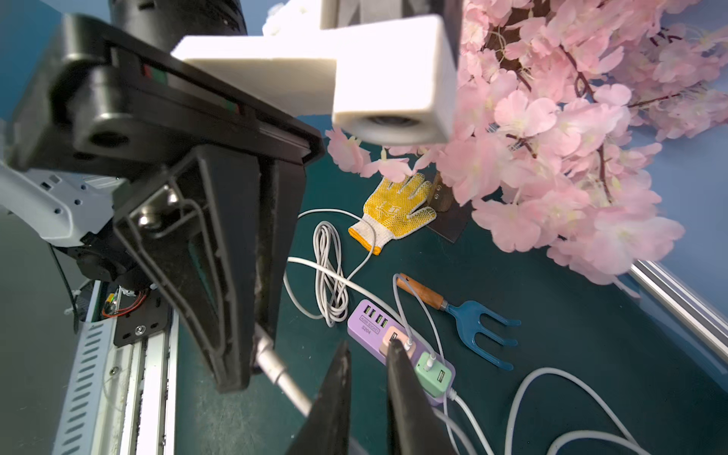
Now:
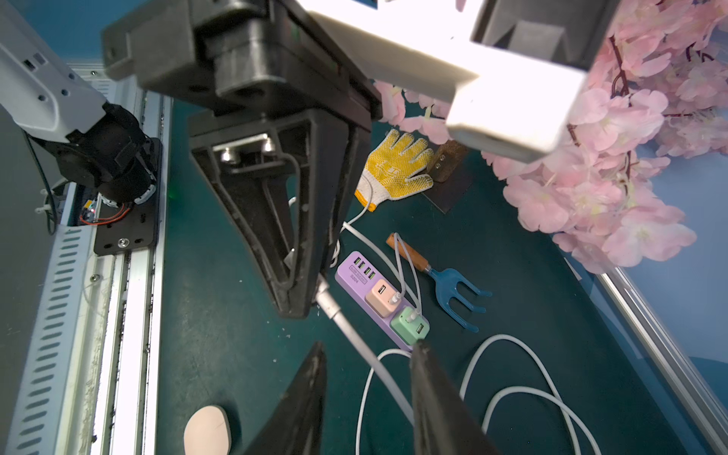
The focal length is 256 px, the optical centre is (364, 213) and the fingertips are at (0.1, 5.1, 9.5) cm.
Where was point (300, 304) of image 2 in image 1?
[236, 371]
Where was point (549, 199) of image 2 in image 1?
[518, 215]
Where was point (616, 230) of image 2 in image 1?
[593, 236]
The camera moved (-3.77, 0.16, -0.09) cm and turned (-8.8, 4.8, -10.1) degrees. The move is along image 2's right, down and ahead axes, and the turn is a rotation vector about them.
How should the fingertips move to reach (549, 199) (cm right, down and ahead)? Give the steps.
In image 1: (518, 215)
Lens distortion: small
With the camera's turn undone = (518, 215) rotated by (8.8, -4.8, 10.1) degrees = (491, 201)
Parallax in x = 491 − 549 = -58 px
Pixels from centre = 491 − 364 = 127 px
Depth = (focal length × move right − pixels from centre × move ahead) ÷ parallax = (256 × (-3.77) − 127 × (-0.09)) ÷ (-58) = (-965.12 − (-11.43)) ÷ (-58) = -953.69 ÷ (-58) = 16.4 cm
Right of the camera = (x − centre x) × depth ÷ focal length = (549 − 364) × 16.4 ÷ 256 = 11.9 cm
Down from the camera = (y − centre y) × depth ÷ focal length = (199 − 213) × 16.4 ÷ 256 = -0.9 cm
From the fingertips = (right, down, depth) − fingertips = (11.9, -0.9, 16.4) − (0.1, 5.1, 9.5) = (11.8, -6.0, 6.9) cm
Between the fingers? no
